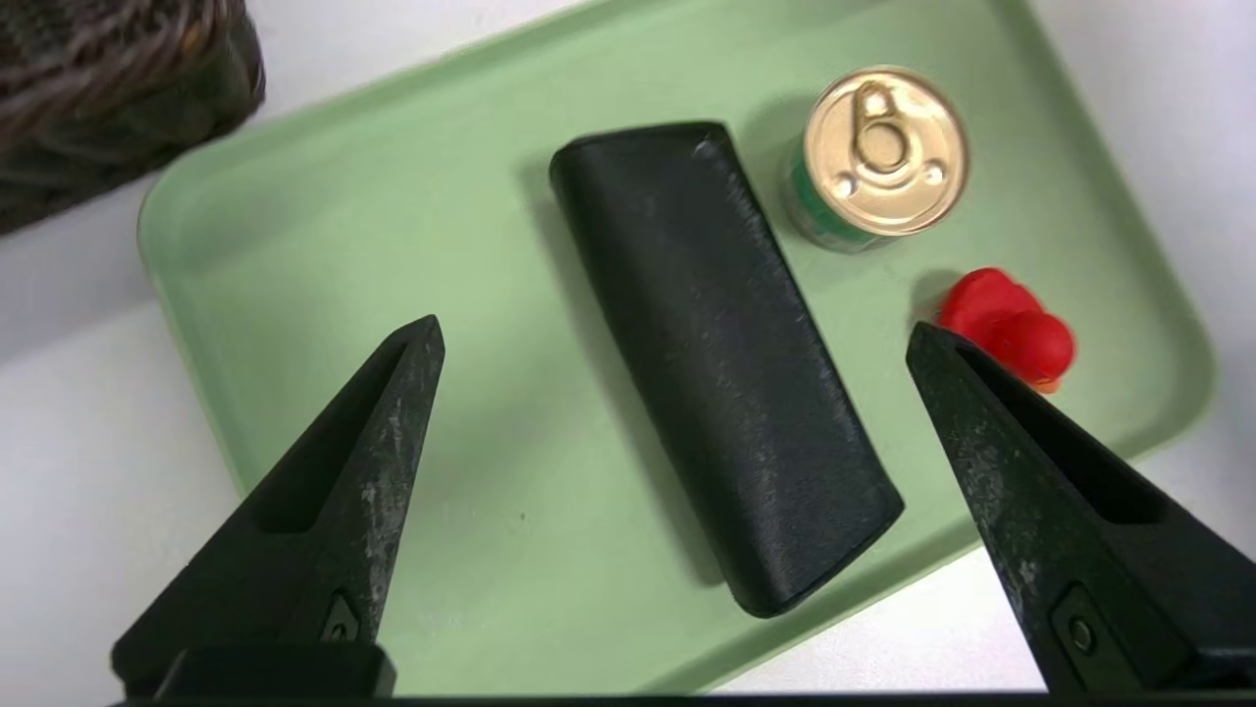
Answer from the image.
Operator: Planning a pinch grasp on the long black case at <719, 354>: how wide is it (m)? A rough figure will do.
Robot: It measures about 0.07m.
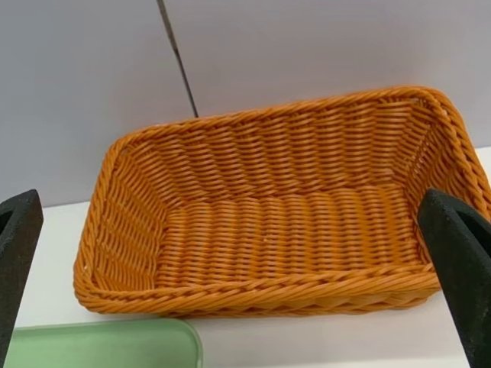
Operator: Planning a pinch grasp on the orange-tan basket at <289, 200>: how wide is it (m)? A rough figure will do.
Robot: It measures about 0.18m.
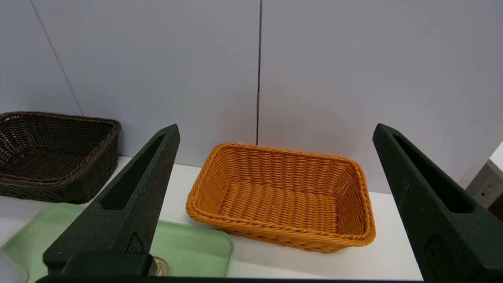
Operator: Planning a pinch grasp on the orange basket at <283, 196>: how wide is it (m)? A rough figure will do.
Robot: It measures about 0.18m.
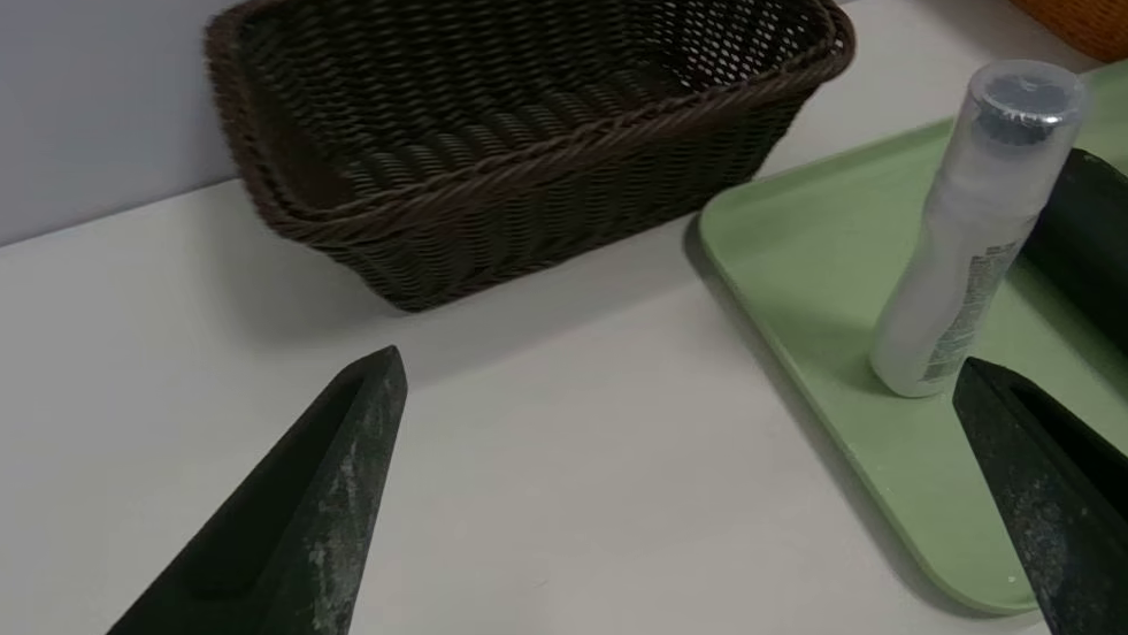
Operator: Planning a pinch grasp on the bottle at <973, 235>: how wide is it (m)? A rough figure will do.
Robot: It measures about 0.04m.
